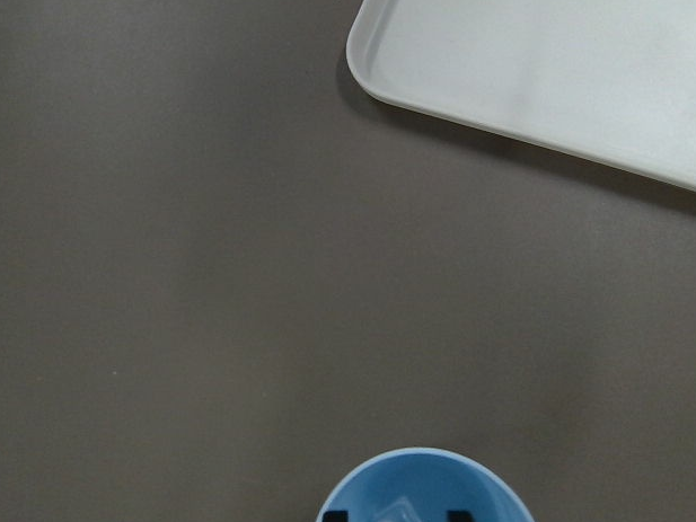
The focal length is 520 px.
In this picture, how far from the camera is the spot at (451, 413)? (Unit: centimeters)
25.4
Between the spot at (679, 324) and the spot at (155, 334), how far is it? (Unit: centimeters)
26.7
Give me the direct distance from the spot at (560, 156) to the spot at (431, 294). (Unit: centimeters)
10.1
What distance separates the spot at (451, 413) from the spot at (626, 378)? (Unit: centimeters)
8.4
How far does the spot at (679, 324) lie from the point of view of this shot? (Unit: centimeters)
24.8
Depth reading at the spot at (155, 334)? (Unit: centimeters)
28.6
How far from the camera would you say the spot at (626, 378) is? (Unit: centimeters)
24.6
